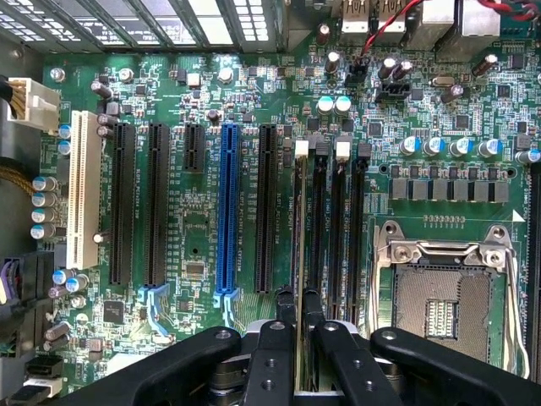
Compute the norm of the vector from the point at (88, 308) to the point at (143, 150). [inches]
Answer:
Straight line: 3.9 inches.
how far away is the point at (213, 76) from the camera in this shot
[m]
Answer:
Looks like 0.188 metres.
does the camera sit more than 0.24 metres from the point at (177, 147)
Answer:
No
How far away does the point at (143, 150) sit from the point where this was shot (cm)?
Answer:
Estimated at 19.0 centimetres.
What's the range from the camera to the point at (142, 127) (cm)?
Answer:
19.0 centimetres from the camera.
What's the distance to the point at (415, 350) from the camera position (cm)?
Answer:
Somewhere near 9.4 centimetres.
